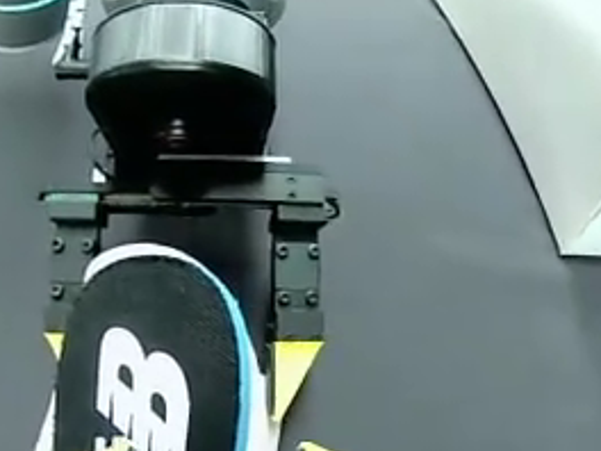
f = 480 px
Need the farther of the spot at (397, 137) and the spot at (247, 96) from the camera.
That would be the spot at (397, 137).
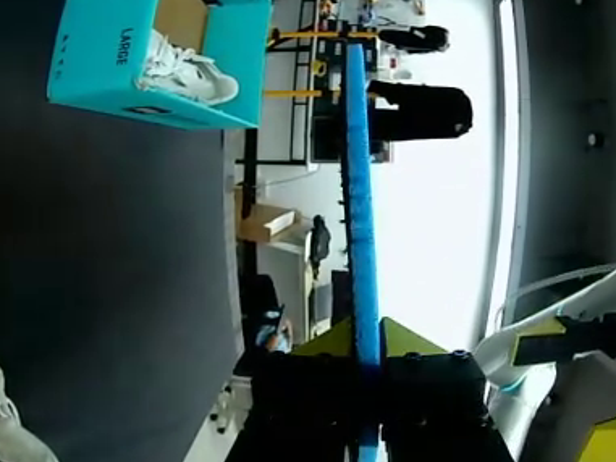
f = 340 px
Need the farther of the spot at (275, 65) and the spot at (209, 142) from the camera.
That would be the spot at (275, 65).
